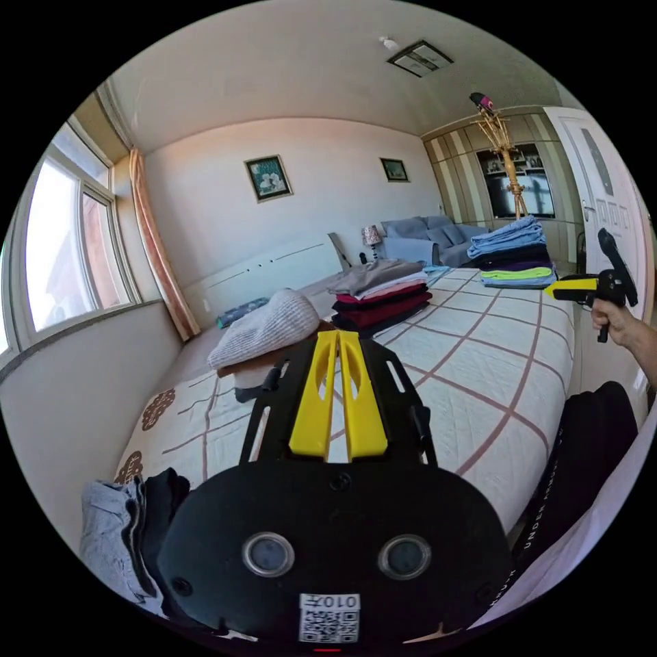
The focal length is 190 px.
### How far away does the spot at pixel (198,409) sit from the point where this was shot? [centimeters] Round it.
The camera is 57 centimeters from the spot at pixel (198,409).

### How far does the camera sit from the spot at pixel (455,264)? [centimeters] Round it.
About 202 centimeters.

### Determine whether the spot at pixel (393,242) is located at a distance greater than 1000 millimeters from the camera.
Yes

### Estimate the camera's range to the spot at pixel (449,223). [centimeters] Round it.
Roughly 275 centimeters from the viewpoint.

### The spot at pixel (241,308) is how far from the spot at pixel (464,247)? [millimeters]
That's roughly 2992 millimeters.

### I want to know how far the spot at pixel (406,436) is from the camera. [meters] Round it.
It's about 0.06 meters away.

